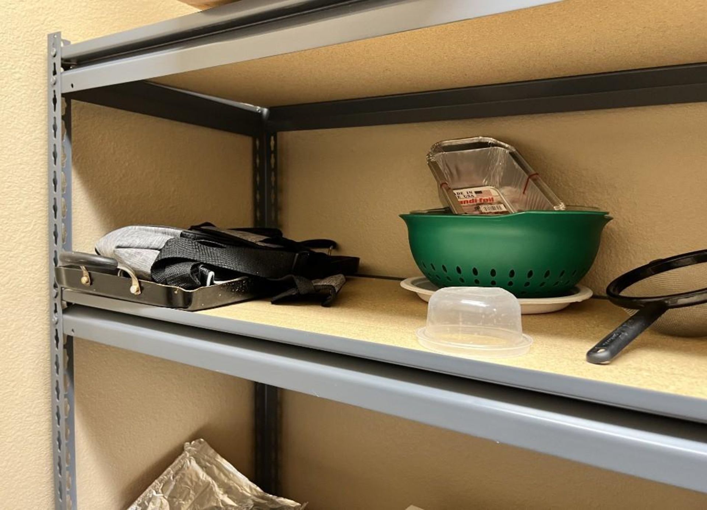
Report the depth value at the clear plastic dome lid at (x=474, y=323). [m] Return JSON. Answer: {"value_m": 0.756}
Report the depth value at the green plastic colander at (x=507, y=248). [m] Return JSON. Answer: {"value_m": 0.851}
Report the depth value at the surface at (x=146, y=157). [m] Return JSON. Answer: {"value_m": 1.118}
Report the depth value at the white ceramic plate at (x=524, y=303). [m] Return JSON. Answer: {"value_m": 0.850}
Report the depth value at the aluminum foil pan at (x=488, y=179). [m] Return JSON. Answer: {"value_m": 1.017}
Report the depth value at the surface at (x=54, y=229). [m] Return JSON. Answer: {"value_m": 0.996}
